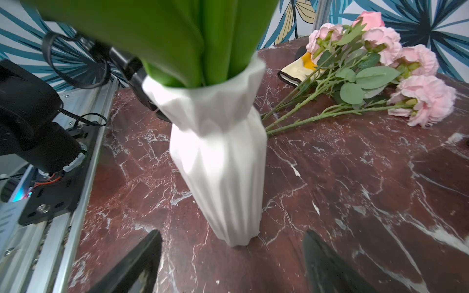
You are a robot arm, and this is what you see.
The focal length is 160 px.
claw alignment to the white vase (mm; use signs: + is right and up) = [-6, 58]
